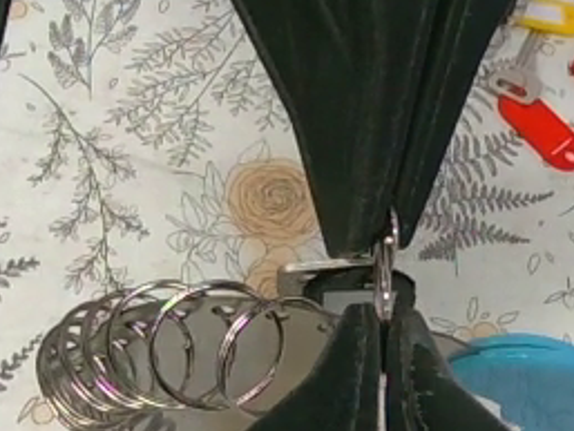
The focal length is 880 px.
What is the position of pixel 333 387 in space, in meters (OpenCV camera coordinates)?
(0.006, 0.021, 0.105)

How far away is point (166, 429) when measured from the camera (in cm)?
28.5

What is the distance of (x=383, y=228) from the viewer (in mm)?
158

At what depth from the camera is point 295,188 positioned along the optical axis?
0.354 meters

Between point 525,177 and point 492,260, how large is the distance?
4.6cm

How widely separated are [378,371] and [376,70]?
0.051m

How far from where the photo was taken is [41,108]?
14.08 inches

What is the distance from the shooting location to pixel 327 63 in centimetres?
15.6

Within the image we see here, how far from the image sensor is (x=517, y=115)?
38.4cm

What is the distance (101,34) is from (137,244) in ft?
0.329

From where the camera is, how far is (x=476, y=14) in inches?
5.50

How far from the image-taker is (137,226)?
338mm

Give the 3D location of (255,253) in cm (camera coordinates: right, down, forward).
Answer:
(-1.1, 1.5, 33.8)

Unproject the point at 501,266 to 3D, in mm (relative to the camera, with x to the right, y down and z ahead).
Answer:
(87, 21, 348)

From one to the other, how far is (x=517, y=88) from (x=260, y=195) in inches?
5.14

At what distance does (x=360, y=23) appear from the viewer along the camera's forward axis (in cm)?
14.1
